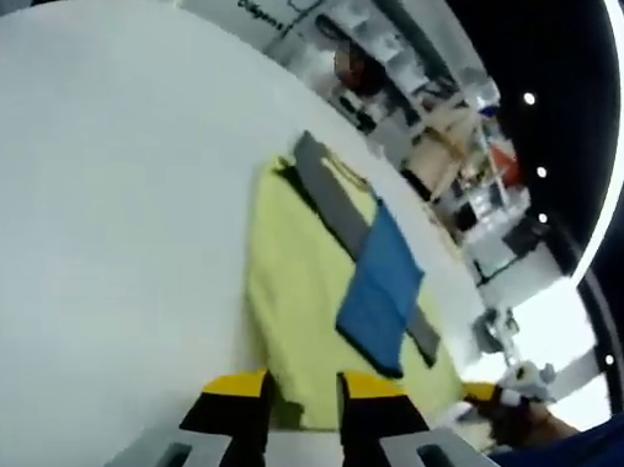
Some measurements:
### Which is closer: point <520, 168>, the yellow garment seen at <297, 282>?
The yellow garment seen at <297, 282>

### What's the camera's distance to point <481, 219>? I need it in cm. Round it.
403 centimetres

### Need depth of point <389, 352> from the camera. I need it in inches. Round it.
9 inches

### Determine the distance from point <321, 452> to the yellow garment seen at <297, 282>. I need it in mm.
121 millimetres

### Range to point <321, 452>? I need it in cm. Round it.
12 centimetres

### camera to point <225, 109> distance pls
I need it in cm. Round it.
29 centimetres

